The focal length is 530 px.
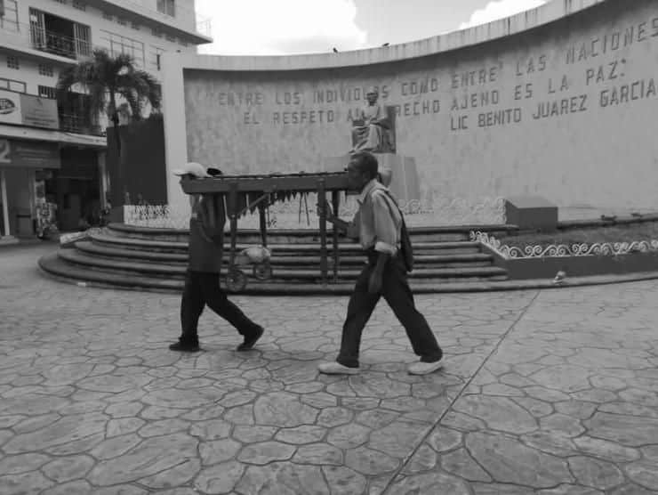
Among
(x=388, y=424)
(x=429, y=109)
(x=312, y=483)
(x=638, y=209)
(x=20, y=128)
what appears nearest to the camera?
(x=312, y=483)

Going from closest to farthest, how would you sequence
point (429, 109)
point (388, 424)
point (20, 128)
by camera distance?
point (388, 424) → point (429, 109) → point (20, 128)

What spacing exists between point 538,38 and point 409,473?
1536 centimetres

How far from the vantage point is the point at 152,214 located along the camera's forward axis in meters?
15.1

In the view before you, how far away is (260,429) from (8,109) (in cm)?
2249

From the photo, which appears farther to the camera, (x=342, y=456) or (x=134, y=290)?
(x=134, y=290)

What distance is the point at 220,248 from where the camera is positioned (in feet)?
15.9

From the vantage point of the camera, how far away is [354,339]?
4230mm

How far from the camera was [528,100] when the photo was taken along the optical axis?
15.4 meters

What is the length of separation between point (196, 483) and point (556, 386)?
2677mm

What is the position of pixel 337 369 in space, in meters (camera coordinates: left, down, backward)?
(-0.07, 0.98, -4.25)

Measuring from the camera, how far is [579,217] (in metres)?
12.8

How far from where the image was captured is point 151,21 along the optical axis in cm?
3100

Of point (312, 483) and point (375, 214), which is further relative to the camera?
point (375, 214)

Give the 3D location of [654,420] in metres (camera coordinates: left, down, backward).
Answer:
(-2.05, 1.09, -3.33)

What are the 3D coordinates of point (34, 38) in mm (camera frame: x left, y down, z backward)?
(14026, -9922, -25203)

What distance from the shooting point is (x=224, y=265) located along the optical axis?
895 centimetres

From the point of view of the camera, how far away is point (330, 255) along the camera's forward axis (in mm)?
8633

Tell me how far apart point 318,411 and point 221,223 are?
2.07 meters

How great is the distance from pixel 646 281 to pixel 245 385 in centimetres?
692

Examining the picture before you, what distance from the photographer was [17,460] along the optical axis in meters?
2.96

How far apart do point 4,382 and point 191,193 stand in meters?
2.15

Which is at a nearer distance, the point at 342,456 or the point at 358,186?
the point at 342,456
